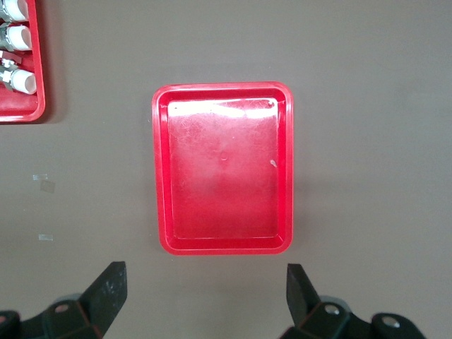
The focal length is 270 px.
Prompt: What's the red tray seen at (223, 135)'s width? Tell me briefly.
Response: Close to 26.2 centimeters.

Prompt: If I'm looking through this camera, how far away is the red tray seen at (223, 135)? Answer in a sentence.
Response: I'd say 54.5 centimeters.

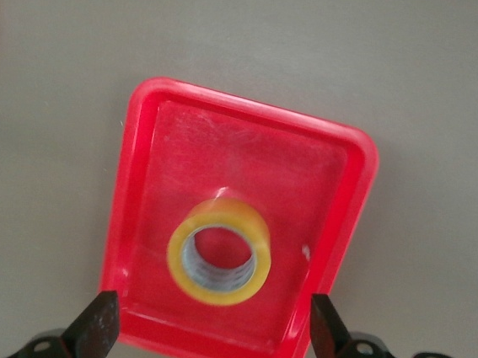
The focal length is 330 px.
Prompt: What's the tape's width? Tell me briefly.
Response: Close to 10.9 centimeters.

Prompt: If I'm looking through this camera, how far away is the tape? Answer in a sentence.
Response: I'd say 37.4 centimeters.

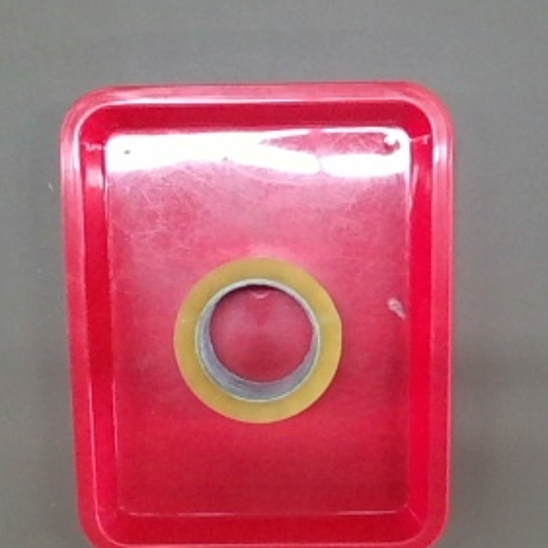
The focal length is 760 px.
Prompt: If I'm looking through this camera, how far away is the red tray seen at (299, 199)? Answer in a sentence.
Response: I'd say 54.0 centimeters.

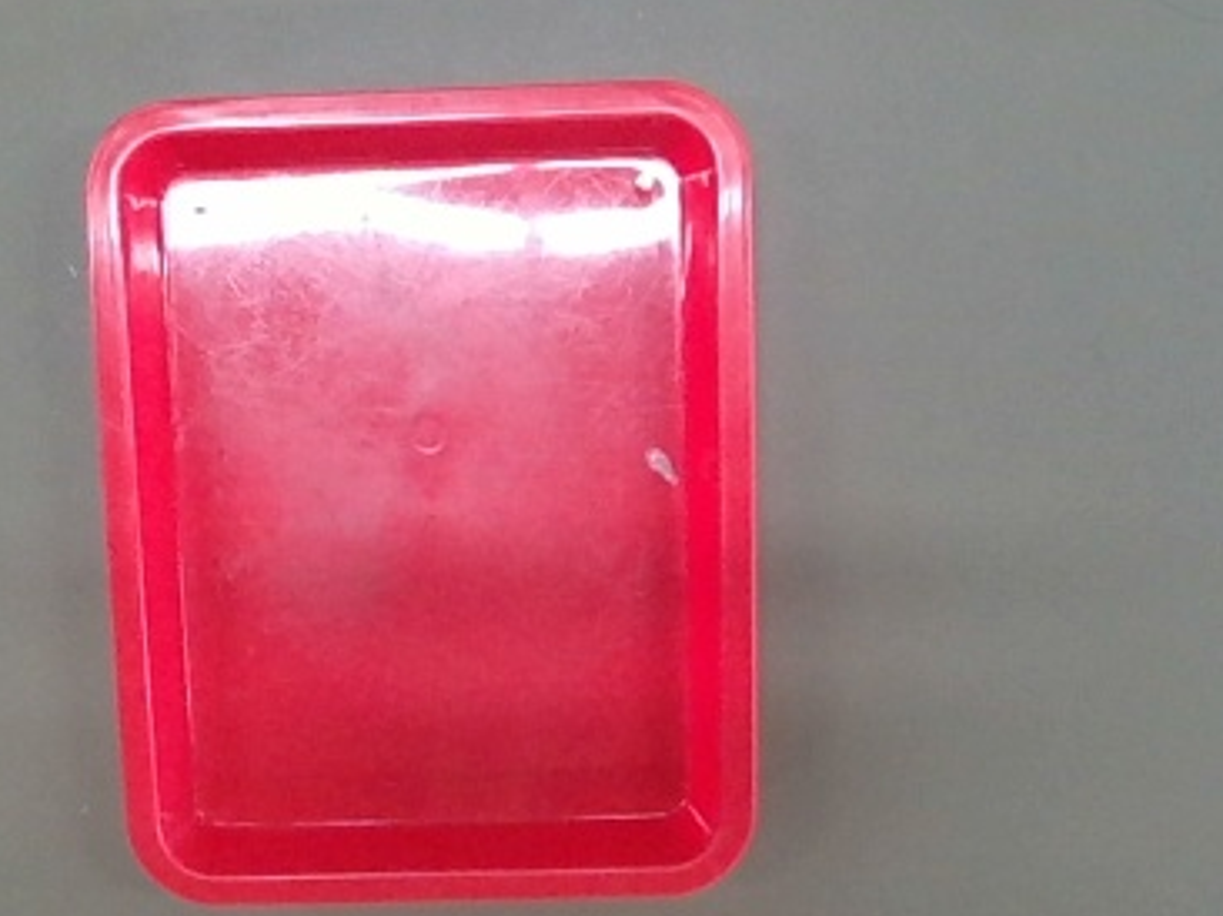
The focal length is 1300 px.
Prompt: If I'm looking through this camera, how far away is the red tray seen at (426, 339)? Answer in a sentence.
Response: I'd say 54.7 centimeters.

